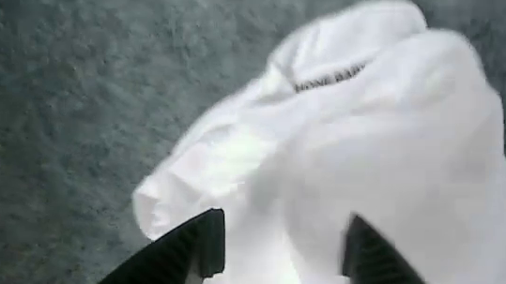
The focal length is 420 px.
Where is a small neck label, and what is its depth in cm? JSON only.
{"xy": [352, 71], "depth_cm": 14.2}
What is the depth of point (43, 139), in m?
0.165
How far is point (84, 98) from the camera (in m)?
0.158
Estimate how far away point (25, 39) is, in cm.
14.8
